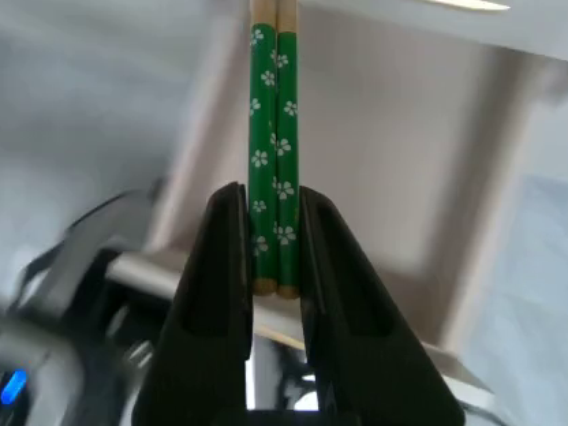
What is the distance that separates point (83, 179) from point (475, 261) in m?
0.858

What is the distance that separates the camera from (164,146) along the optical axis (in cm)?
98.5

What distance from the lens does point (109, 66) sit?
998mm

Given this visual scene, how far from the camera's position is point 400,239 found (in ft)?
2.027

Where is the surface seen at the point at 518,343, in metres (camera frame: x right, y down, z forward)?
(0.444, 0.249, 0.902)

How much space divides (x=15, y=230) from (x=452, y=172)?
98.8 cm

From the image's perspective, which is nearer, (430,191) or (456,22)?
(456,22)

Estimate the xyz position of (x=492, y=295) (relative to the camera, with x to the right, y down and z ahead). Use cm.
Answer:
(39.9, 15.9, 90.9)

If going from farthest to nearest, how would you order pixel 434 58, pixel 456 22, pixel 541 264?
1. pixel 541 264
2. pixel 434 58
3. pixel 456 22

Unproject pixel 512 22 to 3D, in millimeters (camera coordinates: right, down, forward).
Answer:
(186, -157, 386)

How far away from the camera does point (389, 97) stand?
1.994 feet

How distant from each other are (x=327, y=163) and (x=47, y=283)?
552mm

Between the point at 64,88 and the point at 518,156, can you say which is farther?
the point at 64,88

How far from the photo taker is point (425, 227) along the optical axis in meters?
0.612

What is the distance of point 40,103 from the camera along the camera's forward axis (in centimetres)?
102.2

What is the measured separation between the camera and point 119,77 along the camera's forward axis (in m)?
0.996

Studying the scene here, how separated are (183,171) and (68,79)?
708 millimetres

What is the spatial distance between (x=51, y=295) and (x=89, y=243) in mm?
113

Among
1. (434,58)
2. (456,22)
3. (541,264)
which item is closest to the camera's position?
(456,22)

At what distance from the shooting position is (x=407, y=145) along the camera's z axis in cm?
60.7

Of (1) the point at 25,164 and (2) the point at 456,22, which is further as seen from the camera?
(1) the point at 25,164

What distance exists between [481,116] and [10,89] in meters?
1.034

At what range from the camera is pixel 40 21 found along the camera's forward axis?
2.558 feet
